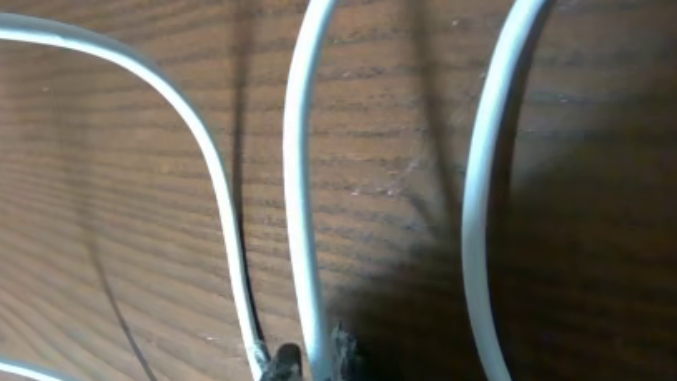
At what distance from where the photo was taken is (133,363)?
14.9cm

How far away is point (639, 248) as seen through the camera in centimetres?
6.5

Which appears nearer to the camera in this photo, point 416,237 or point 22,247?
point 416,237

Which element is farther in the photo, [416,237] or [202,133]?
[202,133]

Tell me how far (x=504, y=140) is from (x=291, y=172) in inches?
1.39

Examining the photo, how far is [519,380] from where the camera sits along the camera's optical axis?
7.7 centimetres

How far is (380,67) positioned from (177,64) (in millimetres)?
51

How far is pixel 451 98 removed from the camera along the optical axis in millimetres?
76

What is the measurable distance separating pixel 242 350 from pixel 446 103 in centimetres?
7.1

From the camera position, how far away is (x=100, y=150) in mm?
140

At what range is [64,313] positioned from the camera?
6.89 inches

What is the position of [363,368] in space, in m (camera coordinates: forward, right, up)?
(0.082, 0.004, -0.027)

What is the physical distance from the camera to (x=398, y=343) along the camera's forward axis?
3.51 inches

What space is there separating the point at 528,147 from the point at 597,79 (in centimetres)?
1.1

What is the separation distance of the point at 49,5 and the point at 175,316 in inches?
3.56

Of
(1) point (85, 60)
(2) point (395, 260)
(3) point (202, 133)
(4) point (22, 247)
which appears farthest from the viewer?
(4) point (22, 247)

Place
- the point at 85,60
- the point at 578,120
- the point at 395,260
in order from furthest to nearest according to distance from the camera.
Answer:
the point at 85,60 > the point at 395,260 > the point at 578,120

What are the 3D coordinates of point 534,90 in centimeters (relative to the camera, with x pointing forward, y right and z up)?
(6.9, 2.4, 1.2)

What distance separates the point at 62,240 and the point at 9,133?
0.044 metres

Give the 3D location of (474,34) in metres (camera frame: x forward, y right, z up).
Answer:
(0.072, 0.018, 0.021)

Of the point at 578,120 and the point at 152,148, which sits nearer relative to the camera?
the point at 578,120

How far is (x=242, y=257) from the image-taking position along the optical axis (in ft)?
0.362

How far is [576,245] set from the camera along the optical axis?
0.226ft
